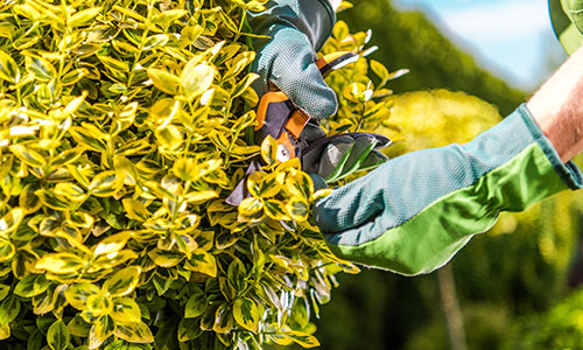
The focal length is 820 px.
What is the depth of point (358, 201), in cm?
72.0
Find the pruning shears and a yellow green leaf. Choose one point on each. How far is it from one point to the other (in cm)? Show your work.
Pruning shears: pixel (293, 126), depth ≈ 81.4 cm
Yellow green leaf: pixel (61, 263), depth ≈ 70.4 cm
Offset across the image ≈ 23.6 cm
Depth offset = 81.4 - 70.4 = 11.0 cm
Straight-line distance = sqrt(offset across the image^2 + depth offset^2) = sqrt(23.6^2 + 11.0^2) = 26.0 cm
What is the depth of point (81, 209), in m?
0.743
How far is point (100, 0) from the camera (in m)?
0.784
